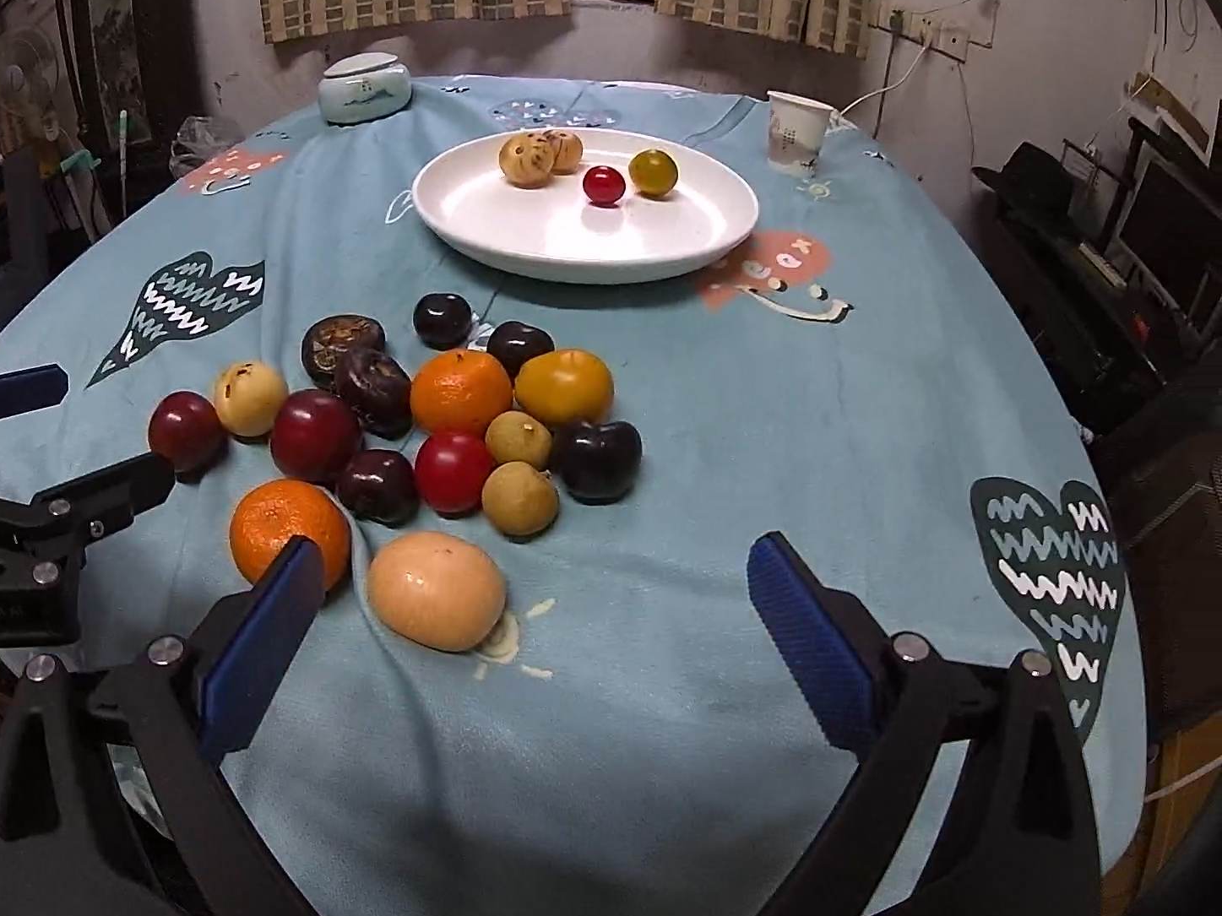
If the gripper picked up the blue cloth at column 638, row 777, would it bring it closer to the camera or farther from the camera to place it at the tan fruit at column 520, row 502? farther
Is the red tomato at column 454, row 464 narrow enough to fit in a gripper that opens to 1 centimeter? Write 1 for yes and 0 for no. 0
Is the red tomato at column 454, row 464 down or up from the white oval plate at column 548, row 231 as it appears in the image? down
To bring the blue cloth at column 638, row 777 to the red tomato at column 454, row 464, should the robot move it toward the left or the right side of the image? left
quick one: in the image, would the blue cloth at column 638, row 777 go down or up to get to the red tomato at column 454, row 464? up
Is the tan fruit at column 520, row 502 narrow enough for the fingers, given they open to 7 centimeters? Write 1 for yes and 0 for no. 1
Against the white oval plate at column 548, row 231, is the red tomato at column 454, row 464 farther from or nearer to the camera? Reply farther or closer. closer
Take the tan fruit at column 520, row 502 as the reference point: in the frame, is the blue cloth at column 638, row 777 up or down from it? down
